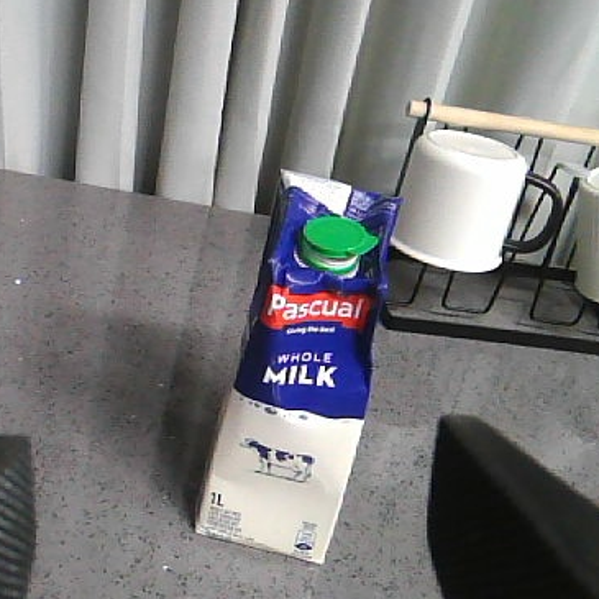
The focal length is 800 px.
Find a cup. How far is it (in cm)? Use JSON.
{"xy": [463, 186], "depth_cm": 60.3}
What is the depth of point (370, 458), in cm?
53.8
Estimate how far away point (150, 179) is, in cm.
83.0
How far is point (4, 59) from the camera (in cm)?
74.2
